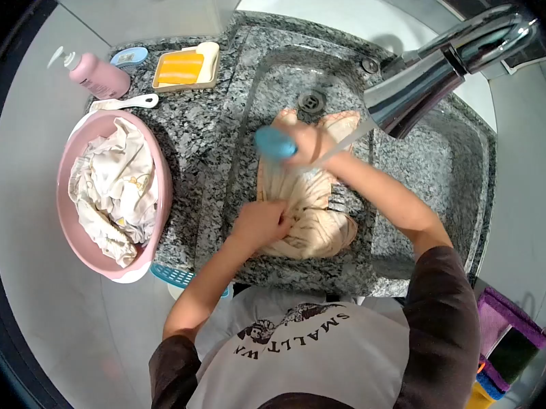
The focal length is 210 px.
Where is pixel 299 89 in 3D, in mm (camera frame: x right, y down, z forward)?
(61, -272, 438)

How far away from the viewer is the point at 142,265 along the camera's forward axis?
26.0 cm

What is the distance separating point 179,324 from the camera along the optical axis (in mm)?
270

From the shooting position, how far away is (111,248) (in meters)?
0.27

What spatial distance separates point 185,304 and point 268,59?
0.49m

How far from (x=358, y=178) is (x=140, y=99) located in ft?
1.36

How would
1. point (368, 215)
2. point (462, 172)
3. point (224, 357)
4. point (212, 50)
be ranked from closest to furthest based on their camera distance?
point (224, 357), point (212, 50), point (368, 215), point (462, 172)

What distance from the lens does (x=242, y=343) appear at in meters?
0.23

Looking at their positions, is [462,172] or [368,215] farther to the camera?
[462,172]

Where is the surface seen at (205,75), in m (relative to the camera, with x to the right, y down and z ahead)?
(-0.123, -0.232, 0.311)

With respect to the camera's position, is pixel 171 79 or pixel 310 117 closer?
pixel 171 79

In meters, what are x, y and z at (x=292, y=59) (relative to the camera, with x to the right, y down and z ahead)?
(0.042, -0.335, 0.397)

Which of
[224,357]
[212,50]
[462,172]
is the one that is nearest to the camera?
[224,357]

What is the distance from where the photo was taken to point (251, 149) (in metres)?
0.42

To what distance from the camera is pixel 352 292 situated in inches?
15.38

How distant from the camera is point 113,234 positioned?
260 mm

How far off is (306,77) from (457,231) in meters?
0.65

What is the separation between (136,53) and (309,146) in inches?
17.08

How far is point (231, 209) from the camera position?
39.7 centimetres

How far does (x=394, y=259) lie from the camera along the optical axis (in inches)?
22.55

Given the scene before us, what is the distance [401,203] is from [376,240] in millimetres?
342

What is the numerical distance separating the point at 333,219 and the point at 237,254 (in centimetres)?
19.0
